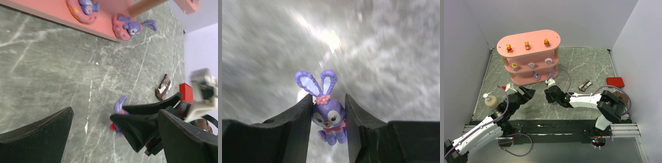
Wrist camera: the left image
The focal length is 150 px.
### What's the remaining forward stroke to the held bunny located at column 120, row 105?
About 10.1 centimeters, forward only.

